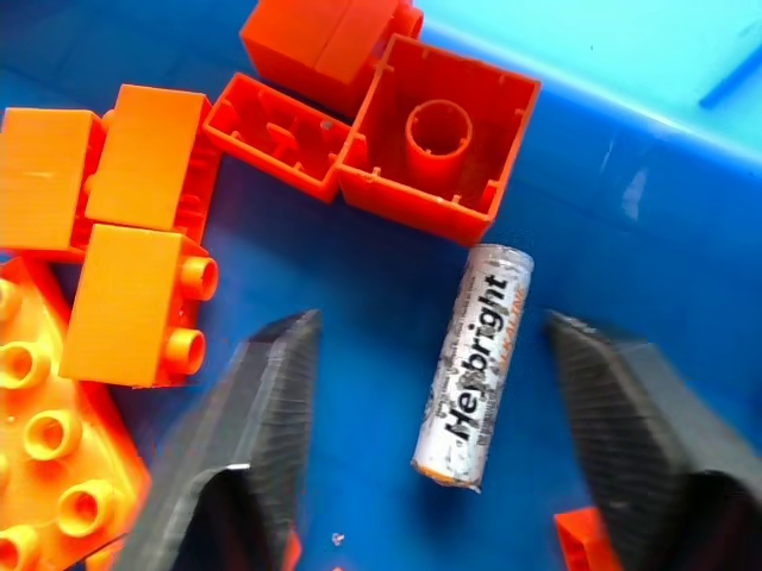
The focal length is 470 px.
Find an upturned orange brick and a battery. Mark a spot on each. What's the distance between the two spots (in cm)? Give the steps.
Upturned orange brick: pixel (433, 137), depth ~ 10.8 cm
Battery: pixel (473, 363), depth ~ 9.7 cm
Difference in the image plane ~ 5.1 cm
Depth difference = 10.8 - 9.7 = 1.1 cm
Straight-line distance = sqrt(difference in the image plane**2 + depth difference**2) = sqrt(5.1**2 + 1.1**2) = 5.2 cm
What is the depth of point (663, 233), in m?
0.115
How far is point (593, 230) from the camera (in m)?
0.116
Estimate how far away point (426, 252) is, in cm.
11.6
